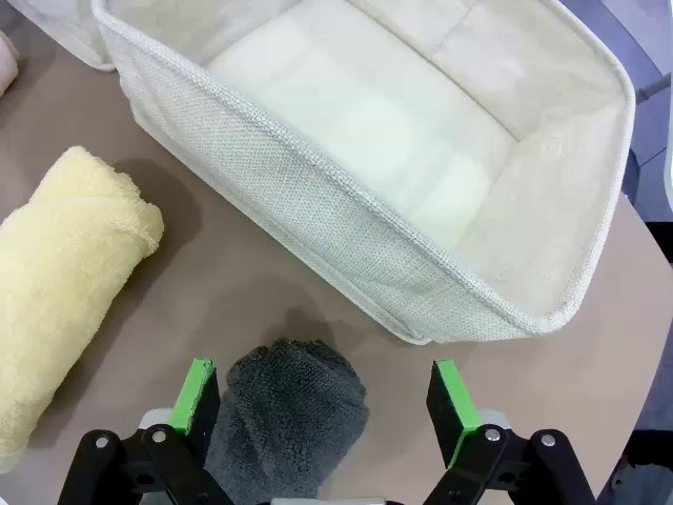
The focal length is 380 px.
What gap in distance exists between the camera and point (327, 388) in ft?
0.698

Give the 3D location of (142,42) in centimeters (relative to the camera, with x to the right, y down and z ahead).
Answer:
(-7.8, -8.7, 12.1)

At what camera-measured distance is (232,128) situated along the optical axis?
5.63 inches

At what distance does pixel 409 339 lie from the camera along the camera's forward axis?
0.250 metres

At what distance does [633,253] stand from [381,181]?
29.4 cm

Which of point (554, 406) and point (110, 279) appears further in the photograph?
point (554, 406)

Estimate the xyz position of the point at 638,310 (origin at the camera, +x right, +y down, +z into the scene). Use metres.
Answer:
(0.321, 0.054, 0.313)

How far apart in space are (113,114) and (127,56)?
116 millimetres

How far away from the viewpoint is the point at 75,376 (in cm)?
20.6

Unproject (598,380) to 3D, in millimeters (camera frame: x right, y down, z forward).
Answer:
(249, 115, 290)

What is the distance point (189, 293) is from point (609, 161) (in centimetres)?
26.7

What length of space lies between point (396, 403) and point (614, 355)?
0.782 ft

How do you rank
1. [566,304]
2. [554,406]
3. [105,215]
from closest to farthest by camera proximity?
[566,304] < [105,215] < [554,406]

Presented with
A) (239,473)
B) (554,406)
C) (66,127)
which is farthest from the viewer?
(554,406)

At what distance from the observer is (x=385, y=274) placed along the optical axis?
171 millimetres

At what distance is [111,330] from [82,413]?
0.215 ft

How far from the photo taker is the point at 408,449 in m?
0.246

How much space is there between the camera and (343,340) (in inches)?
9.69

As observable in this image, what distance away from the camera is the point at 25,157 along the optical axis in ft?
0.697

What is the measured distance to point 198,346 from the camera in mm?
227

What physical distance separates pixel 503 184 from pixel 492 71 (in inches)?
3.72

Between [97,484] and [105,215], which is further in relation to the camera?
[105,215]
